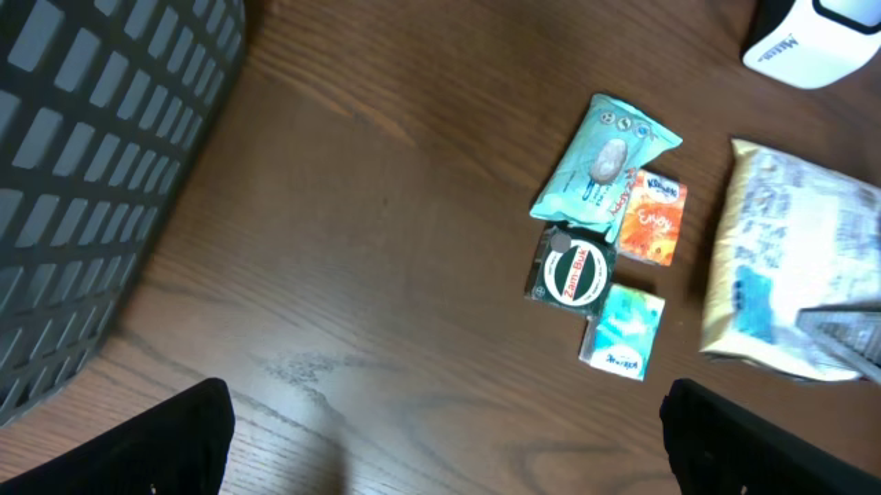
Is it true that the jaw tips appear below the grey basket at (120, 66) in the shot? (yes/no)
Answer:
Yes.
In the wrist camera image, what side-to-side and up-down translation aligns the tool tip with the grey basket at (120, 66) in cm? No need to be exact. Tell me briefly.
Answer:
Approximately 15 cm left and 6 cm up.
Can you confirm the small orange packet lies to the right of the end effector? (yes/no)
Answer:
yes
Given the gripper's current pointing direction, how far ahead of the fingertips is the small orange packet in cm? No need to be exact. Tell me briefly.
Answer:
Close to 29 cm.
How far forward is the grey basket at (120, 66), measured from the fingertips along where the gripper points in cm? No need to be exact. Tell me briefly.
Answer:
15 cm in the pointing direction.
